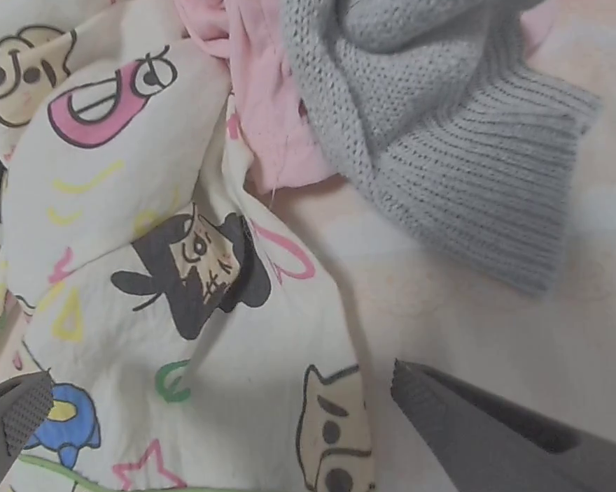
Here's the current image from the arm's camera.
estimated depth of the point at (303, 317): 4.4 inches
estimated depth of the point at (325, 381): 4.3 inches
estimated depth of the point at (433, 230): 4.3 inches
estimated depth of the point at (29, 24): 3.3 inches
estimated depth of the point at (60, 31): 3.4 inches
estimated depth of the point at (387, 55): 3.6 inches
